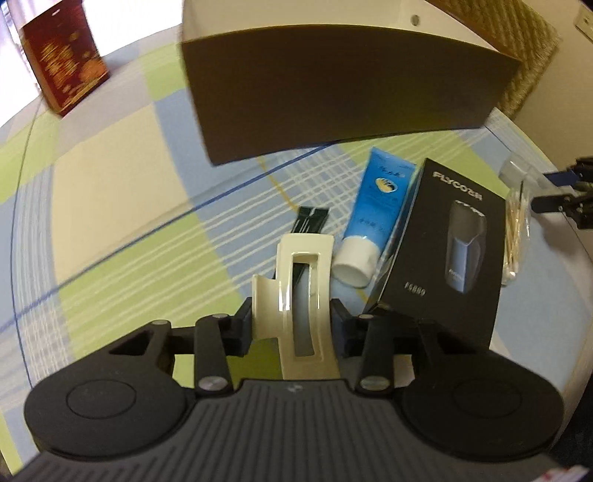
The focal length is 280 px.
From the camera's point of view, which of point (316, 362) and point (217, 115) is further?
point (217, 115)

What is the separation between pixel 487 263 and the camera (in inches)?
5.69

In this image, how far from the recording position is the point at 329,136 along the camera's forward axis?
8.68 inches

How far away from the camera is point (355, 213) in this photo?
0.18 m

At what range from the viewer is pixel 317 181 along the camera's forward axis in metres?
0.22

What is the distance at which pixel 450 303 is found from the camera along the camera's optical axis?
0.13 m

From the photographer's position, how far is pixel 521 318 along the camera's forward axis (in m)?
0.17

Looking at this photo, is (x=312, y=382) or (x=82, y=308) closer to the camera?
(x=312, y=382)

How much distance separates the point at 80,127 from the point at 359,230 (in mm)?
330

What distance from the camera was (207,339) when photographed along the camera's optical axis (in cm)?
8.2

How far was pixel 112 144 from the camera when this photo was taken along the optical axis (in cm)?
22.2

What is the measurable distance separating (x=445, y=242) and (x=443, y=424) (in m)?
0.13

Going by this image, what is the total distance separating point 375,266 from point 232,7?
0.35m

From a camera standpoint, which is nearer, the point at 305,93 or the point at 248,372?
the point at 248,372

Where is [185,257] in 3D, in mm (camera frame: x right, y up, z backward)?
(-77, -13, -178)

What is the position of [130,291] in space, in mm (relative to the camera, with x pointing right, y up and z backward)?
(-116, -37, -162)

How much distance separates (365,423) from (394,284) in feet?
0.33

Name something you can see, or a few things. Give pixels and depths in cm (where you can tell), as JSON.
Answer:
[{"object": "black flat strip", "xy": [309, 218], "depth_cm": 19.9}, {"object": "white cap", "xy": [356, 261], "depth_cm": 16.1}, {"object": "black shaver box", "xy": [448, 252], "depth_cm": 14.6}, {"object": "dark red box", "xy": [63, 63]}]
